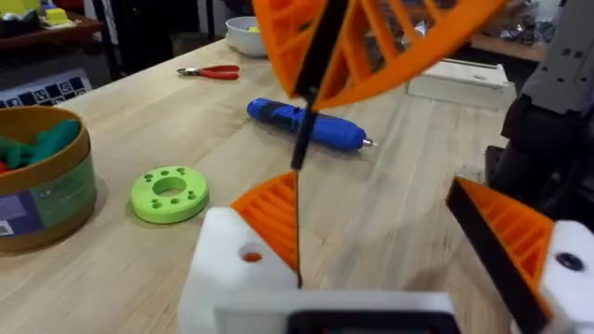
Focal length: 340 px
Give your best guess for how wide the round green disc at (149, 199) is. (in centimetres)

8.8 centimetres

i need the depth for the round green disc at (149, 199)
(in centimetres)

38.1 centimetres

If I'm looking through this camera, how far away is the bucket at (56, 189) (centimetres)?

31.8 centimetres

